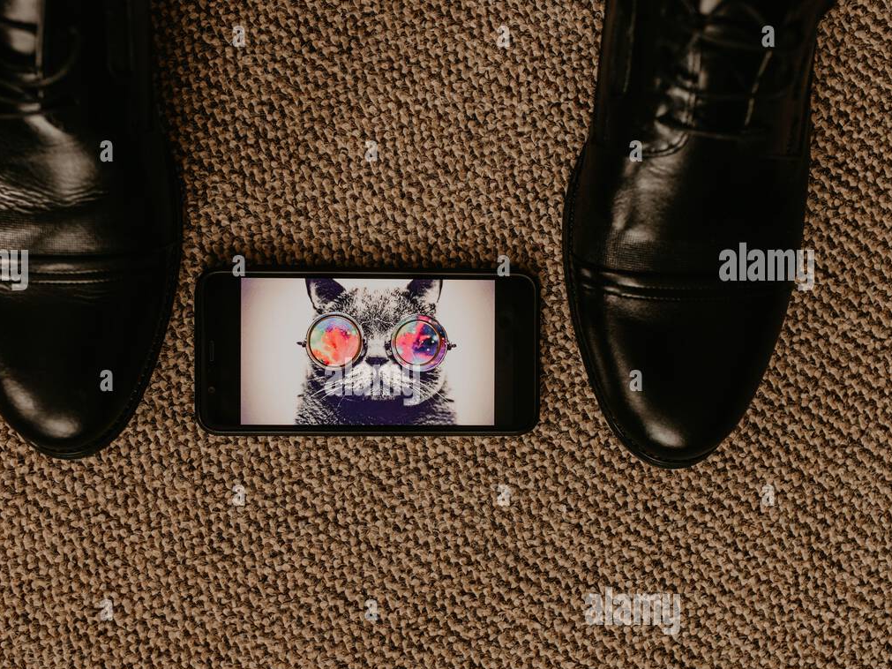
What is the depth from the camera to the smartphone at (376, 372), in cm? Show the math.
Edge pixels: (194, 348), (539, 348)
Physical size across the view ~ 23.1 cm
Size in pixels = 539 - 194 = 345 px
Focal length ~ 810 px
Distance from the camera = focal length * physical size / size in pixels = 810 * 23.1 / 345 = 54.2 cm
